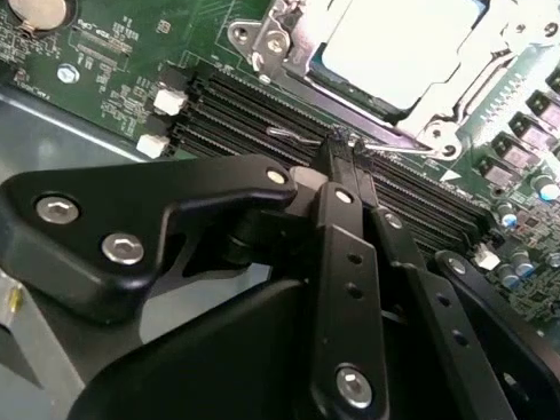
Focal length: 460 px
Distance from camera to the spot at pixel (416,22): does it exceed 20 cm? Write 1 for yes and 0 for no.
0
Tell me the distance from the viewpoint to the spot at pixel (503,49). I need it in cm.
15.4 cm
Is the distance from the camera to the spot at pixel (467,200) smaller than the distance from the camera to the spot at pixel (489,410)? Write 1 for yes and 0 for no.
0
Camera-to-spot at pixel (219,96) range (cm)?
17.5 cm
